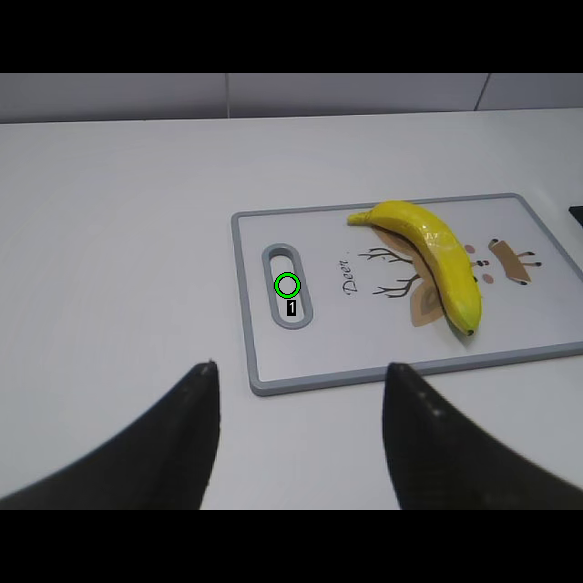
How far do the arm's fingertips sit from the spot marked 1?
330mm.
